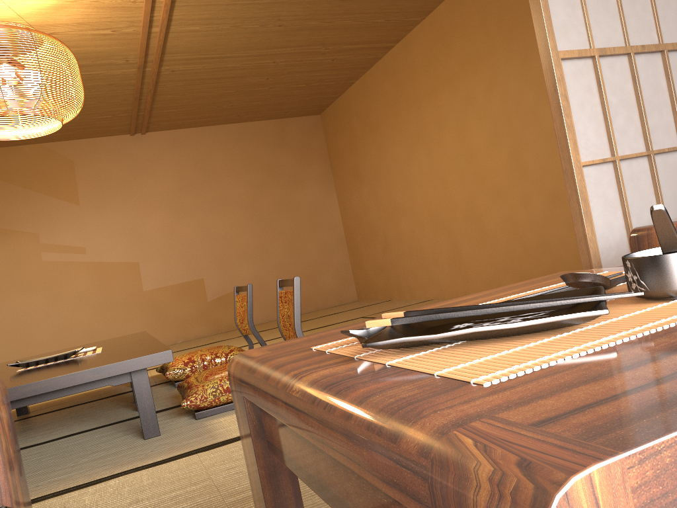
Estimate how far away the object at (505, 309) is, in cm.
47.5
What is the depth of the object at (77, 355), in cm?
318.6
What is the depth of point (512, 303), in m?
0.49
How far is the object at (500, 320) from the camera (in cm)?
48.0
